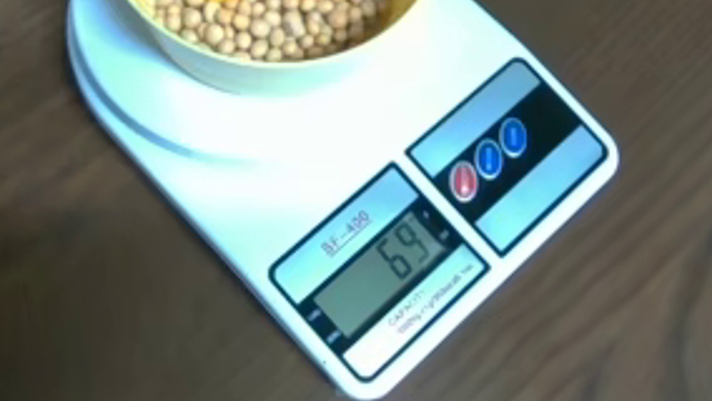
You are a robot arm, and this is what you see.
**Question:** Tell me if the spot at 194,244 is nearer to the camera than 22 centimeters. (yes/no)
**Answer:** No

**Question:** Depth estimate for the spot at 18,18, please. Report lengths in cm.
**Answer:** 34.4

**Question:** Estimate how far from the lens the spot at 407,206 is. Report lengths in cm.
**Answer:** 31.4

**Question:** If you stretched a string from the spot at 18,18 straight to the spot at 194,244, how long would it be? Report lengths in cm.
**Answer:** 13.1

**Question:** Let me know how far beyond the spot at 83,372 the spot at 625,86 sits along the viewing direction. Report lengths in cm.
**Answer:** 7.8

**Question:** Please tell me the depth of the spot at 141,73 as seen from the camera. Report lengths in cm.
**Answer:** 29.5

**Question:** Looking at this photo, what's the depth of the spot at 502,204? Report lengths in cm.
**Answer:** 32.3

